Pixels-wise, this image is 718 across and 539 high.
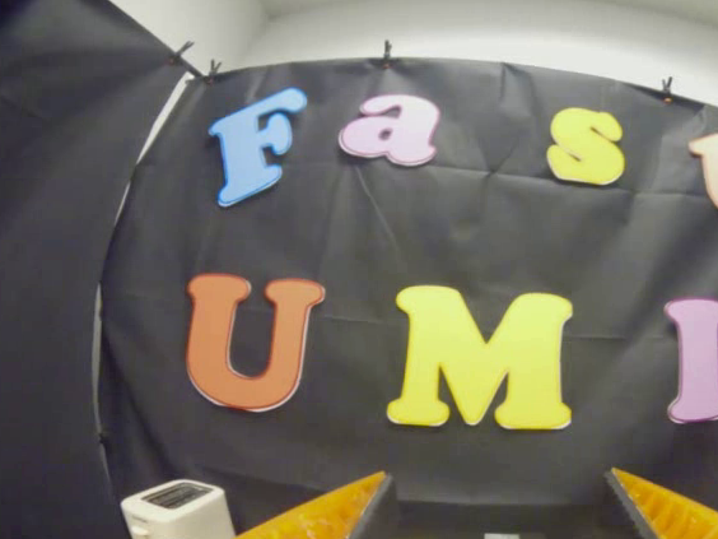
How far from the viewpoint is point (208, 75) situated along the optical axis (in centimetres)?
113.2

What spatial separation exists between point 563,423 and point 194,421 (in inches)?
29.81

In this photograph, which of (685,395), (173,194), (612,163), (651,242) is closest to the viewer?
(685,395)

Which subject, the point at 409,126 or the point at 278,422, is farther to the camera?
the point at 409,126

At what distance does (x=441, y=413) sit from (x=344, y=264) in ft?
1.243

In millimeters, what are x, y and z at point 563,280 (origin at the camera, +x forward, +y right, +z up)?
(725, 392, -20)

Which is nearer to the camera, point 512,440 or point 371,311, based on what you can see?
point 512,440

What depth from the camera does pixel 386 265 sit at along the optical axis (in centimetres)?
81.1

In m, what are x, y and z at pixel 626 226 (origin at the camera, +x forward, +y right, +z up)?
(0.724, 0.548, 0.122)

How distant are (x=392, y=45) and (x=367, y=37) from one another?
105 mm

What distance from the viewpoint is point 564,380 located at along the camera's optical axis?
0.654 meters

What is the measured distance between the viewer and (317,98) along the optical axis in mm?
1008

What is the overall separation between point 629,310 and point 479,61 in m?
0.826

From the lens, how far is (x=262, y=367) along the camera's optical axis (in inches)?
31.08

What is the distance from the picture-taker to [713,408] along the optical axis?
0.529 m

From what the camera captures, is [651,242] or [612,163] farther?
[612,163]

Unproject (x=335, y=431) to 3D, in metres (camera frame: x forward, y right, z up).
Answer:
(0.715, -0.061, -0.337)

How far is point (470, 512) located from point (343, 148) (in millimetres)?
911

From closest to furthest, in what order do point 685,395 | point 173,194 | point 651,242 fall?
point 685,395, point 651,242, point 173,194

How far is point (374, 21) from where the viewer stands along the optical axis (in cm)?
110.1

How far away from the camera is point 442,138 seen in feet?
2.906

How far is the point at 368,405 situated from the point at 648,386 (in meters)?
0.538

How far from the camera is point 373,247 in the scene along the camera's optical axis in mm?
830
